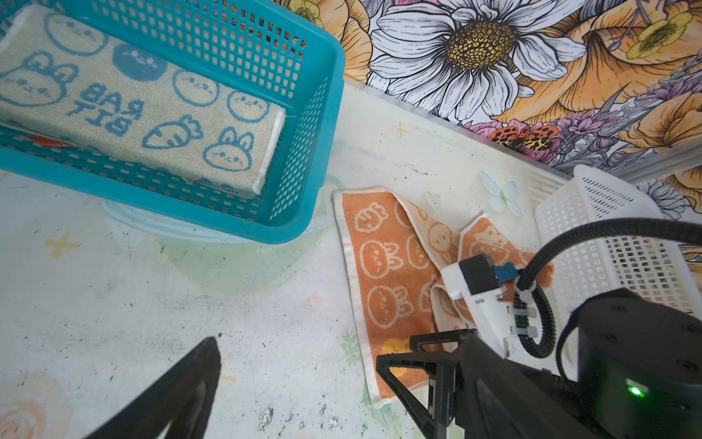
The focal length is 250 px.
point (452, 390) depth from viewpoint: 19.5 centimeters.
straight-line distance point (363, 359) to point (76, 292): 28.8 centimeters.
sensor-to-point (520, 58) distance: 41.8 centimeters.
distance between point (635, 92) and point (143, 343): 81.8 centimeters.
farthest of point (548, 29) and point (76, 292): Point (548, 29).
